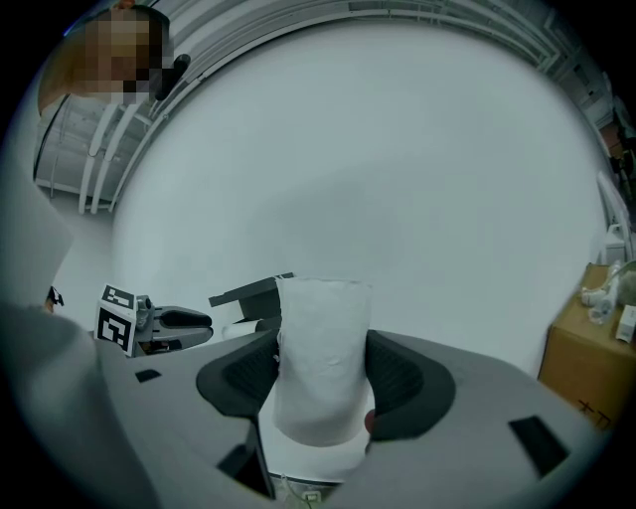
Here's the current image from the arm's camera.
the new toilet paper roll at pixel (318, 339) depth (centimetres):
9
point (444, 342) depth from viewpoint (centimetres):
25
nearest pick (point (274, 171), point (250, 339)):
point (250, 339)
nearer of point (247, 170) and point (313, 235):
point (313, 235)
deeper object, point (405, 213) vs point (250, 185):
point (250, 185)
